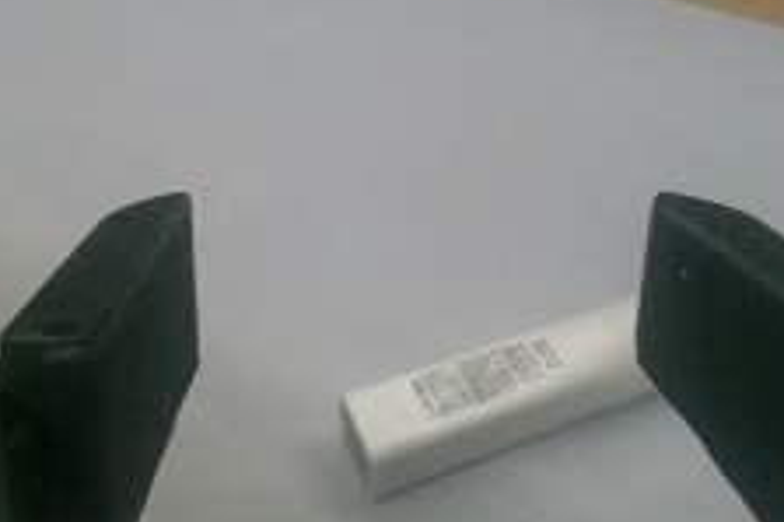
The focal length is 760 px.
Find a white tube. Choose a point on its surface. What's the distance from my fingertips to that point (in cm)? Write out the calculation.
Where the fingertips would meet: pixel (396, 255), depth: about 11.2 cm
White tube: pixel (488, 397), depth: about 17.3 cm
Ahead = object depth - fingertip depth = 17.3 - 11.2 = 6.1 cm
Right of the fingertips: about 2.6 cm
Down from the fingertips: about 3.7 cm
Total distance = sqrt(ahead^2 + right^2 + down^2) = sqrt(6.1^2 + 2.6^2 + 3.7^2) = 7.6 cm
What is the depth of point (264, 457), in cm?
18.4
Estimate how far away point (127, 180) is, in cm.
26.0
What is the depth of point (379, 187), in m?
0.26
